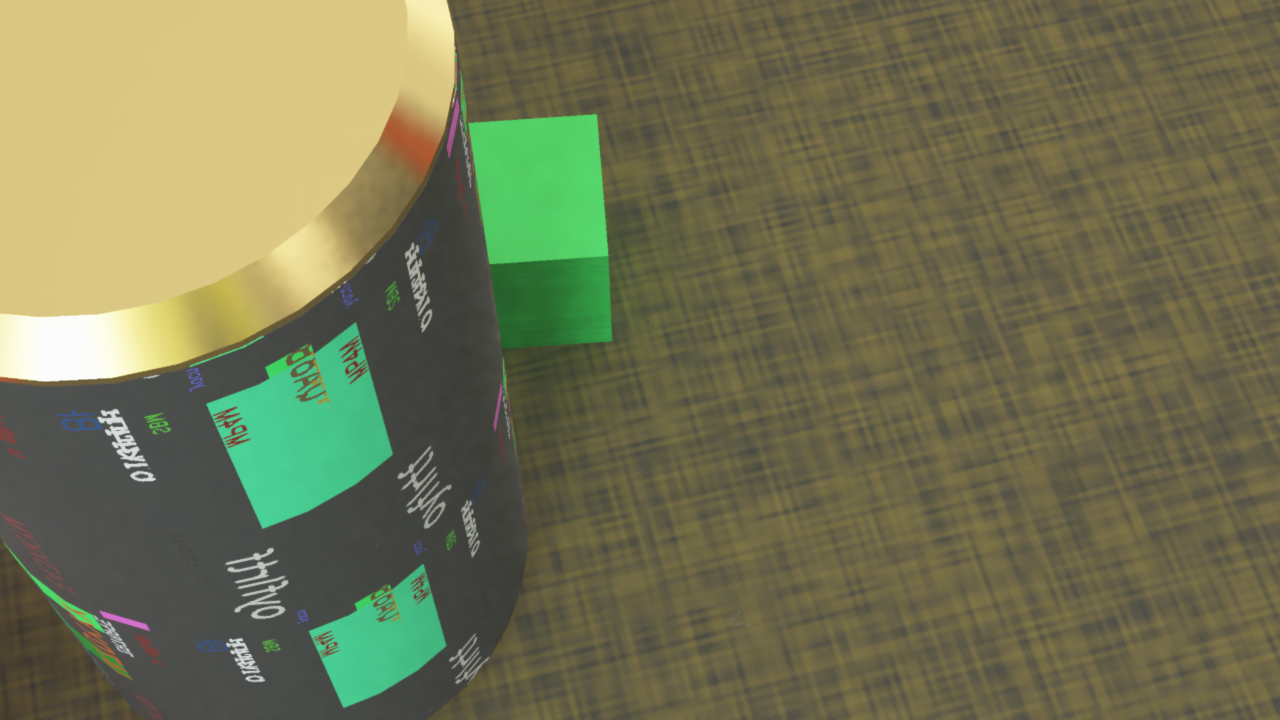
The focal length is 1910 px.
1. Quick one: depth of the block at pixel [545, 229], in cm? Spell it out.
twenty-eight centimetres
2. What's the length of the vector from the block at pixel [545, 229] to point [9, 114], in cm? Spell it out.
twelve centimetres
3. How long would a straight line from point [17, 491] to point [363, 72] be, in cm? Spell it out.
six centimetres
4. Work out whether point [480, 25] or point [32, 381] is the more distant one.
point [480, 25]
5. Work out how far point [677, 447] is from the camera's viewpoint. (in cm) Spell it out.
twenty-nine centimetres
